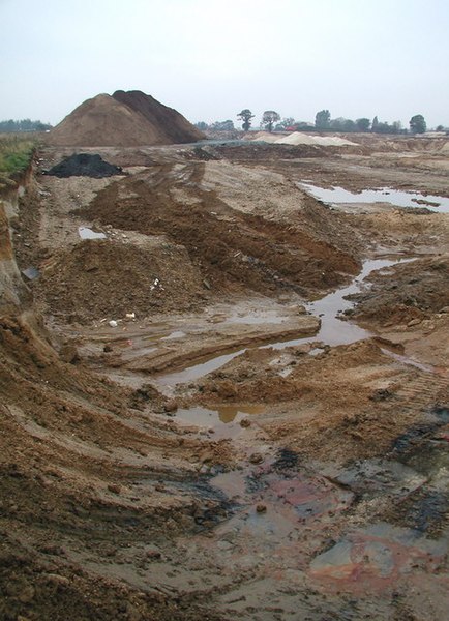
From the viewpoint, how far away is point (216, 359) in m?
9.52

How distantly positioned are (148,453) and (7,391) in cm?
180

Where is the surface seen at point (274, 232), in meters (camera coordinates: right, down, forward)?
(1.48, -2.30, 15.43)

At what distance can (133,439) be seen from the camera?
260 inches

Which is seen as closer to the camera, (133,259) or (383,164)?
(133,259)

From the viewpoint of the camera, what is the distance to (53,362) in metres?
7.08

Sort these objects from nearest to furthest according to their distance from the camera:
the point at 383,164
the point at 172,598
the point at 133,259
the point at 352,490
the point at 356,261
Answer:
the point at 172,598 < the point at 352,490 < the point at 133,259 < the point at 356,261 < the point at 383,164

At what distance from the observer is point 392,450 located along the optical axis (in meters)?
6.34

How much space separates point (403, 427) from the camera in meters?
6.69

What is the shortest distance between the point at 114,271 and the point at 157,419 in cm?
525

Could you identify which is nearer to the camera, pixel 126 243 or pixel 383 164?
pixel 126 243

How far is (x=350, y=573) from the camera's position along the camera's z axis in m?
4.69

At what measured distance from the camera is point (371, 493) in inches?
226

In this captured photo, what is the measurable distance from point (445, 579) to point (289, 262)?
990 cm

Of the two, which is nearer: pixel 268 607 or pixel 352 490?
pixel 268 607

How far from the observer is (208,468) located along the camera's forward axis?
6293 millimetres

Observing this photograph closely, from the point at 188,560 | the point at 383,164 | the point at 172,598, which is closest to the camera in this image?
the point at 172,598

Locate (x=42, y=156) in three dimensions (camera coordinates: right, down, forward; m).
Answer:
(-11.35, -9.60, 32.75)

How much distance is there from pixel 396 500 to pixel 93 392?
409cm

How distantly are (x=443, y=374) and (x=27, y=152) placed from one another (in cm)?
2384

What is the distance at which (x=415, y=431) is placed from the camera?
21.8ft

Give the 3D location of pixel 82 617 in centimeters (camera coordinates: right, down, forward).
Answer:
(-90, 194, 332)

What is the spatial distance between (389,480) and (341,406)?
160 centimetres
